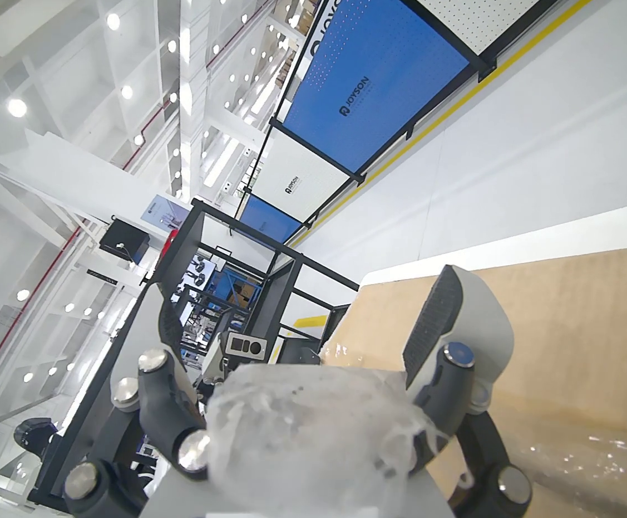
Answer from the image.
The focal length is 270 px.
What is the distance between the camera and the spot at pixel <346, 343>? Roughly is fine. 0.3 m
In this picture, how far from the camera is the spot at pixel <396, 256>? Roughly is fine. 1.7 m
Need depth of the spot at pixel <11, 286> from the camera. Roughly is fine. 3.4 m
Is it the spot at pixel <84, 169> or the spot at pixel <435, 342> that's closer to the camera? the spot at pixel <435, 342>
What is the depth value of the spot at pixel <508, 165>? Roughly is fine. 1.2 m
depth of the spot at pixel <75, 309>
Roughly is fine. 4.3 m
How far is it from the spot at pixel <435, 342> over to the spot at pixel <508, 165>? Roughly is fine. 1.5 m
